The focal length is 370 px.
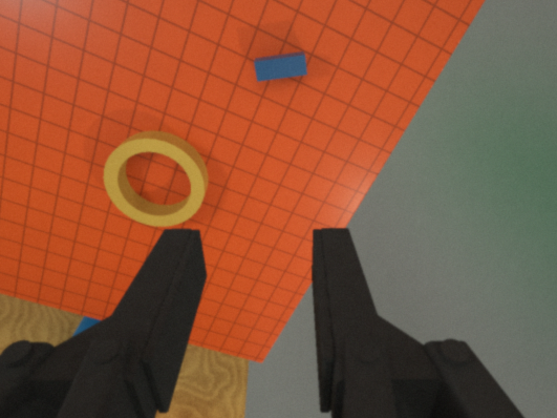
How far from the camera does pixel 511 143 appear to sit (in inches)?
45.36

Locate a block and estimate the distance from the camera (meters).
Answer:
(280, 66), 0.336 meters

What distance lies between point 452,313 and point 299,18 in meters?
1.517

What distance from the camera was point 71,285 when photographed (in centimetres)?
49.9

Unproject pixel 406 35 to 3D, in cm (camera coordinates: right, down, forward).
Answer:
(12.2, -16.6, 34.3)

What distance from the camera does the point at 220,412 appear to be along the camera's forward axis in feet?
1.961

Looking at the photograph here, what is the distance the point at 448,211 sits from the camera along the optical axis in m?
1.282

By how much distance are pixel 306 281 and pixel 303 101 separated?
0.241 metres

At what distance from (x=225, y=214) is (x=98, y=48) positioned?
212 millimetres

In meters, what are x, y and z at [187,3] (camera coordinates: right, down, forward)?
(-0.082, -0.185, 0.331)

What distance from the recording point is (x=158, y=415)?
558mm

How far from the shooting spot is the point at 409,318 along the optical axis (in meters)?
1.548

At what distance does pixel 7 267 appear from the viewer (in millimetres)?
484

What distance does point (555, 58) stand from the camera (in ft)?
3.346
